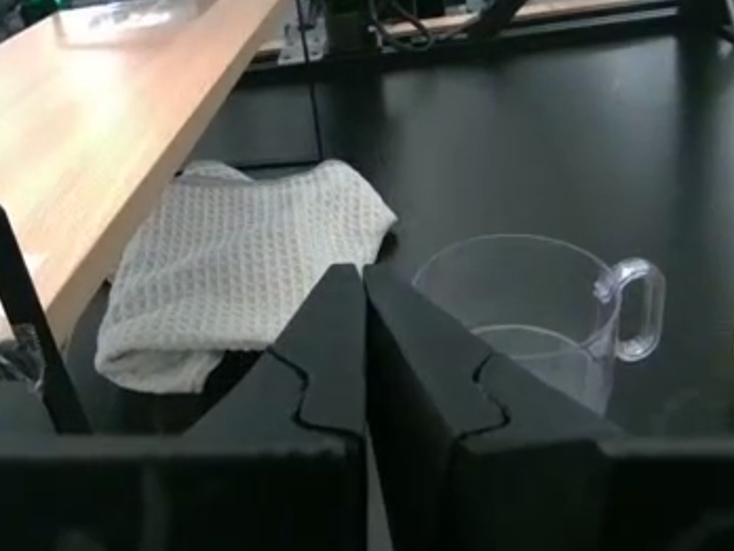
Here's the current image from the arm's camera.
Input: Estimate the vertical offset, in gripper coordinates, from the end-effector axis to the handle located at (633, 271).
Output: 5.8 centimeters down.
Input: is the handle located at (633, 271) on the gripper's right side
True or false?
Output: True.
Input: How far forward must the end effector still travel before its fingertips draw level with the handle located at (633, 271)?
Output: 12.3 centimeters.
